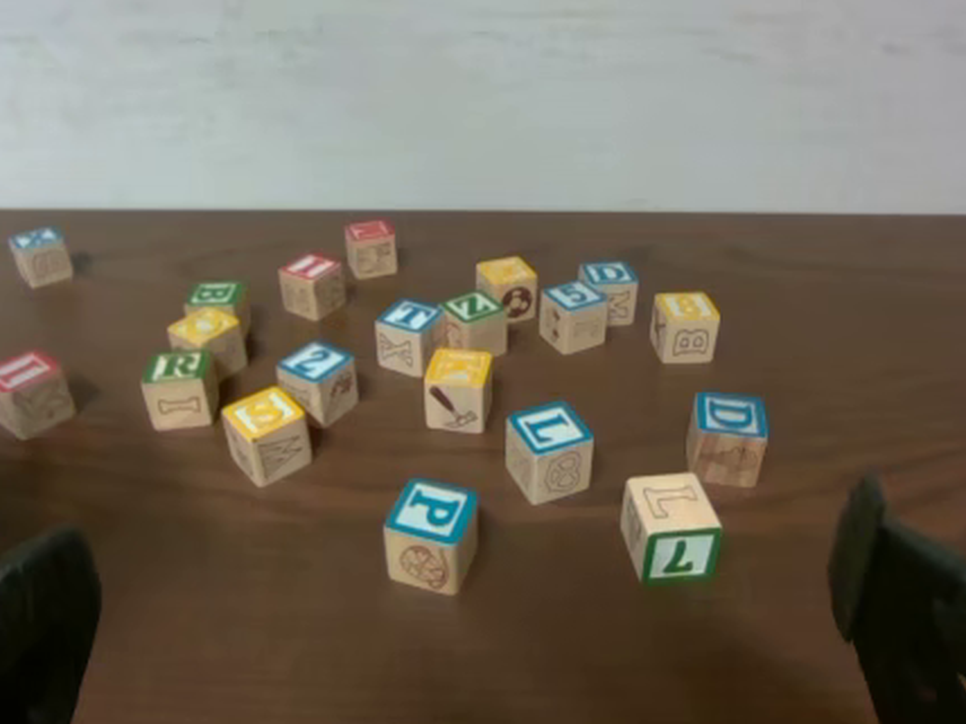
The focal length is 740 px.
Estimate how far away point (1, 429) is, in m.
0.387
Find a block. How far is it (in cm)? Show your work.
Position in the image: (429, 531)
Edges: (418, 587), (443, 484)
Apparent size = sqrt((443 - 418)^2 + (587 - 484)^2) = 106 px
Physical size ≈ 4.2 cm
Distance from the camera = focal length * physical size / apparent size = 740 * 4.2 / 106 = 29.3 cm
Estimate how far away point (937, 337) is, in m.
0.449
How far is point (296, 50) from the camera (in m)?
0.566
